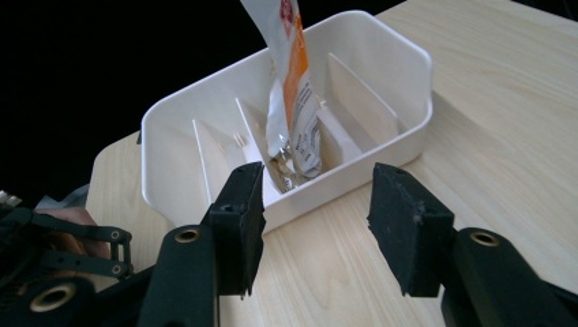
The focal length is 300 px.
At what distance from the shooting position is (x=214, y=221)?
71mm

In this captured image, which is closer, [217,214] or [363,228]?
[217,214]

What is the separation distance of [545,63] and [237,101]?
0.310 meters

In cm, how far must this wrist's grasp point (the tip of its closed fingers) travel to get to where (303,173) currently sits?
11.3

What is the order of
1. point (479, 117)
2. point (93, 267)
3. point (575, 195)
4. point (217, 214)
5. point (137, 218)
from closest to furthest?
point (217, 214), point (93, 267), point (575, 195), point (479, 117), point (137, 218)

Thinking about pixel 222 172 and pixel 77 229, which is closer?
pixel 77 229

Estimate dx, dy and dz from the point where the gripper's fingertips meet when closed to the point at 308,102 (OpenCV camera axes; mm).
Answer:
(7, -55, 127)

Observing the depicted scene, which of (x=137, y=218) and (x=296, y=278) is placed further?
(x=137, y=218)

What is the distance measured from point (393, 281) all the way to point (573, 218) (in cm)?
12.8

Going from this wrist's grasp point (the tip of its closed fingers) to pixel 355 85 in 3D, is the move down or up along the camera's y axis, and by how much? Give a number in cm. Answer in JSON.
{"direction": "up", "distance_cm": 8.1}

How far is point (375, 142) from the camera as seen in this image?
29.2 cm

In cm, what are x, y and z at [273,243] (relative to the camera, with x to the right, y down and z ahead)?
(-1.3, 7.0, 26.1)

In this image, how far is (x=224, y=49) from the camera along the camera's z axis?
40.32 inches

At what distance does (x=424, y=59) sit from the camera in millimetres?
217

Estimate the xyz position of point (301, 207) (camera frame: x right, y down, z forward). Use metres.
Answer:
(0.011, 0.037, 0.249)

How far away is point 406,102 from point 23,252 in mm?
299

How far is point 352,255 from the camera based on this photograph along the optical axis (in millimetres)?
232

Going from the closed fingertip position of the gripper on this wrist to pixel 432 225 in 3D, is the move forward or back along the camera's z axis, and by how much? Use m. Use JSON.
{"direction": "back", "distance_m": 0.041}

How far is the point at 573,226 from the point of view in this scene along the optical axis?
19.8cm

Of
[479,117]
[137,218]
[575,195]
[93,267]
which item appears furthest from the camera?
[137,218]

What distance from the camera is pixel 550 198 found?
21.3cm

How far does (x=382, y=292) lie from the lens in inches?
8.24

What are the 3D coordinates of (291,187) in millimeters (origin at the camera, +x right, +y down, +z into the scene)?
(2, 19, 239)

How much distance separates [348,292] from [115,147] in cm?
39.9

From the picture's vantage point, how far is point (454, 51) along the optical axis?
0.346 m

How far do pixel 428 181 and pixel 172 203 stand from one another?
21.4 centimetres

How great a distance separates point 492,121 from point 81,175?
1437 mm
